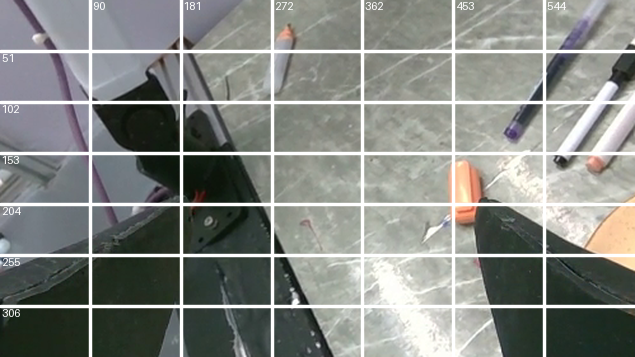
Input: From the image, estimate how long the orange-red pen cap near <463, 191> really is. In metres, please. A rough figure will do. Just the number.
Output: 0.05
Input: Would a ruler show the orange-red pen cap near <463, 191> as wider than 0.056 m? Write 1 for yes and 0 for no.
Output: 0
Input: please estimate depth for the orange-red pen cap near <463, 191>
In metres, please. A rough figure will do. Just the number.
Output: 0.37
